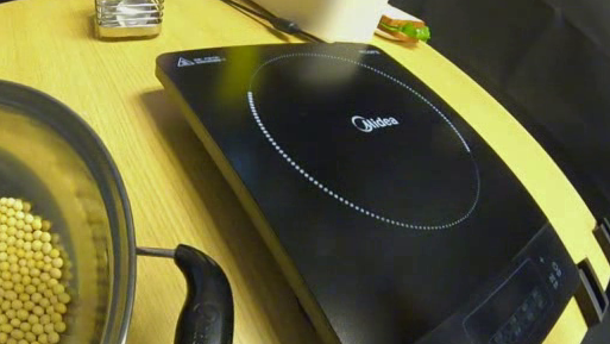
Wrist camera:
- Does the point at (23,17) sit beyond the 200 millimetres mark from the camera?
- Yes
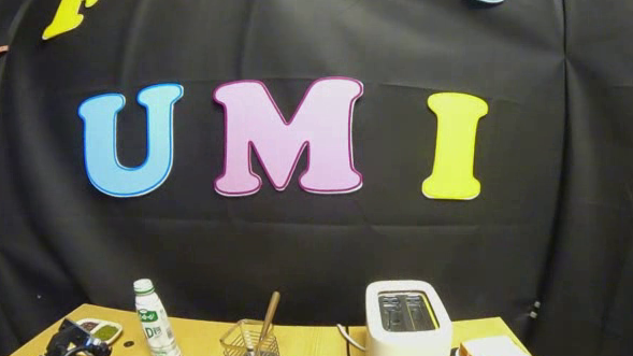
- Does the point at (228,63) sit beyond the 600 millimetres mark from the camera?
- Yes
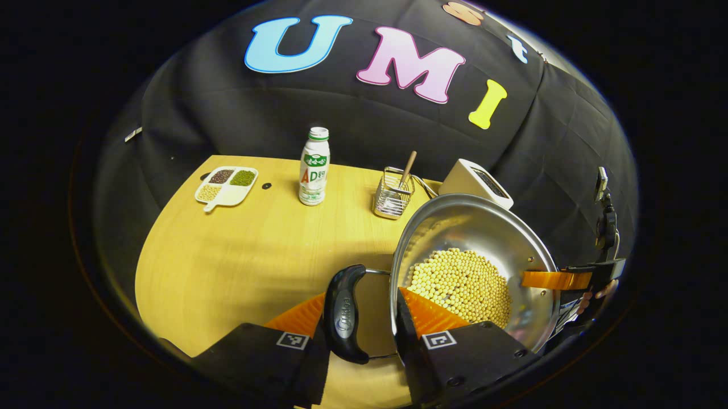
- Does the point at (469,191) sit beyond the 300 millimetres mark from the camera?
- Yes
